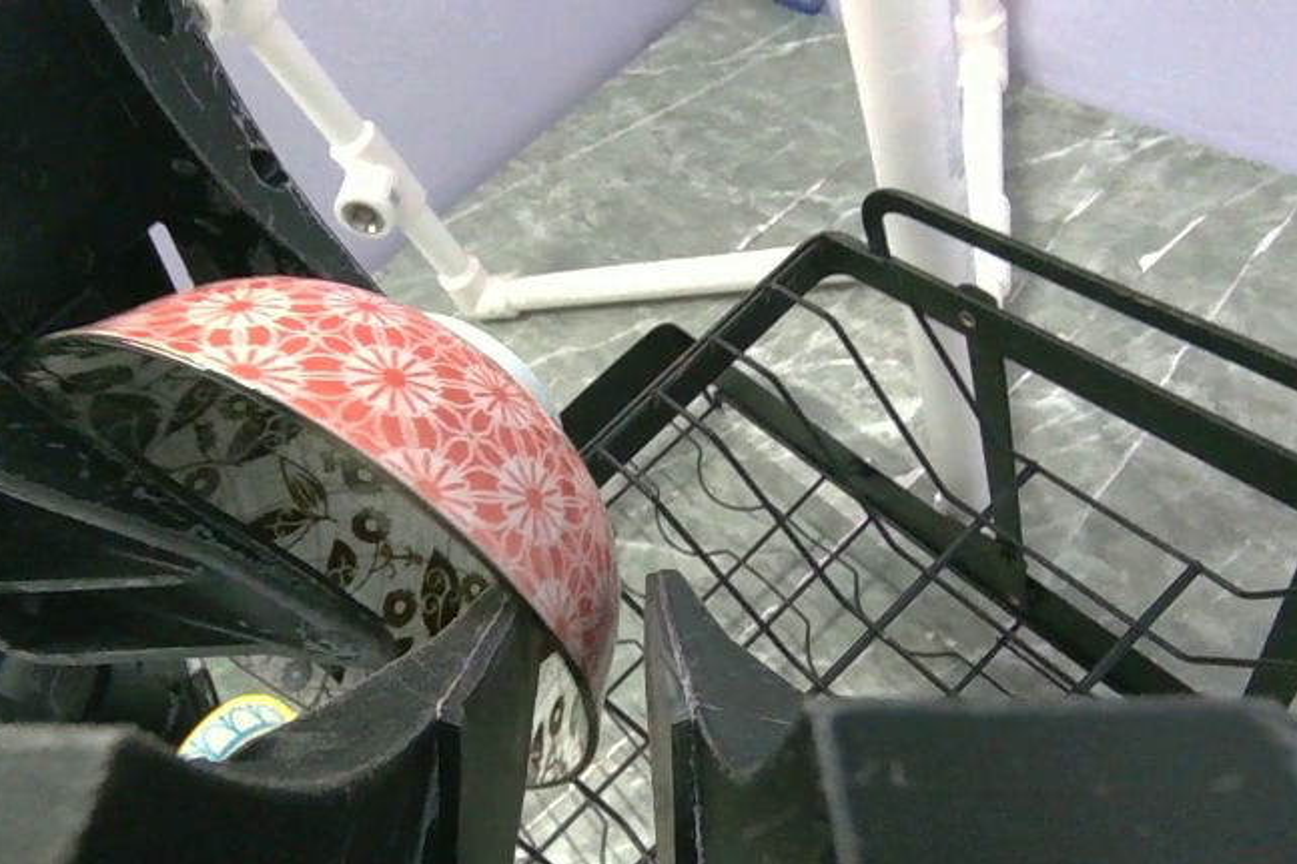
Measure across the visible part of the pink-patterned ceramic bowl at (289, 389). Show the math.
Physical size ≈ 8.9 cm
Opposite edges: (166, 297), (611, 648)
Size in pixels = √((611 − 166)² + (648 − 297)²) = 567 px
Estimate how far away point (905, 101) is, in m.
0.224
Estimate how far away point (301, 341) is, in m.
0.124
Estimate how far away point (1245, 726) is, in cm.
3.4
